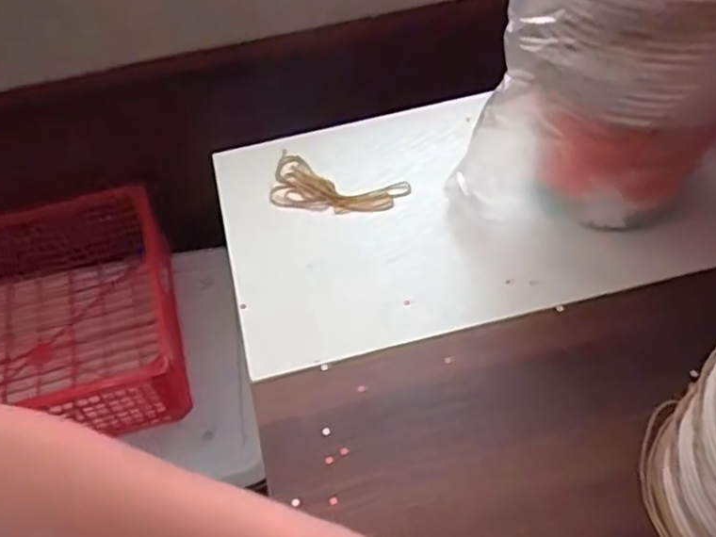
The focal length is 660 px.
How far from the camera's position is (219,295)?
114.8 centimetres

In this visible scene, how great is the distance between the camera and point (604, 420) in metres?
0.48

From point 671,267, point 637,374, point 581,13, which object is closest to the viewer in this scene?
point 581,13

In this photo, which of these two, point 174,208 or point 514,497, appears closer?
point 514,497

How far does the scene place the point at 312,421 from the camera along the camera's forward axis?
499 millimetres

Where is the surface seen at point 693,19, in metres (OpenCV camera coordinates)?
(0.215, -0.160, 0.428)

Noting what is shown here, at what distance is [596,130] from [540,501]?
0.27 m

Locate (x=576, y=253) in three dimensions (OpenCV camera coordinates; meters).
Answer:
(0.190, -0.013, 0.580)

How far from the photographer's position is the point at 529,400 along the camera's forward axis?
1.633ft

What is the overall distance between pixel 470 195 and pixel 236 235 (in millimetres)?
223

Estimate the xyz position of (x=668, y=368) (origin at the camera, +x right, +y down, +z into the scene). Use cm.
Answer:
(23.3, 7.5, 50.0)

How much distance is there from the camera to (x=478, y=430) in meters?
0.49

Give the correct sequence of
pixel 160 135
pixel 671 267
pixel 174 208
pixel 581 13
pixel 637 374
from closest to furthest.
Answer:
1. pixel 581 13
2. pixel 637 374
3. pixel 671 267
4. pixel 160 135
5. pixel 174 208

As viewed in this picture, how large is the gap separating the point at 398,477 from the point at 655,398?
0.648ft

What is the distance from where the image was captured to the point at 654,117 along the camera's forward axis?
1.603 ft

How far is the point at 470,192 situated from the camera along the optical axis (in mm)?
612

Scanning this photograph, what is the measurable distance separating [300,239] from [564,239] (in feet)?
0.79

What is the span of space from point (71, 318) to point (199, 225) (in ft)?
0.88

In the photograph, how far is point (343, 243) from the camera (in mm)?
612

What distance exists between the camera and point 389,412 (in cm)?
49.8

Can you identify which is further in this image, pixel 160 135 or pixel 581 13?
pixel 160 135

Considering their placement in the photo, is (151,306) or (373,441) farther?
(151,306)

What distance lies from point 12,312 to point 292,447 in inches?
32.80
